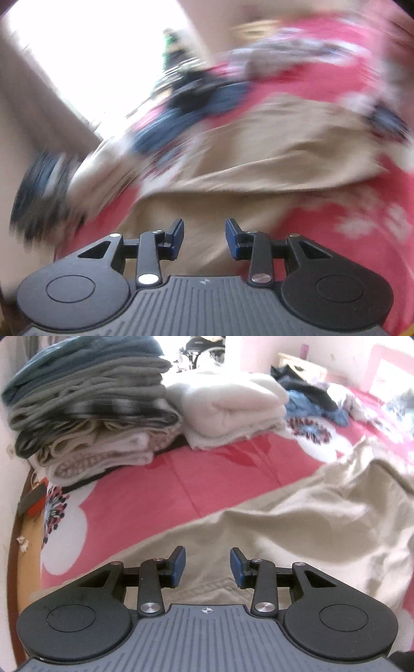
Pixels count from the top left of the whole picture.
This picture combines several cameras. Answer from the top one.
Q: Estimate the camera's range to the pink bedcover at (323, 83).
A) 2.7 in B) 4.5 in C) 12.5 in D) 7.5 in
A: C)
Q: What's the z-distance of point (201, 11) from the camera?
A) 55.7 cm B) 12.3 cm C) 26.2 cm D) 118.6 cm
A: D)
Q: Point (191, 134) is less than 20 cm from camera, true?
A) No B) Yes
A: A)
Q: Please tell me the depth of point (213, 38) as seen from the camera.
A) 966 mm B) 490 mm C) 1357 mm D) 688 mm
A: C)
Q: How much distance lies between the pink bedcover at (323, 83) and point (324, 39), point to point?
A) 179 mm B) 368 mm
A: B)
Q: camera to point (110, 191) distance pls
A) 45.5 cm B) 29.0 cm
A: A)
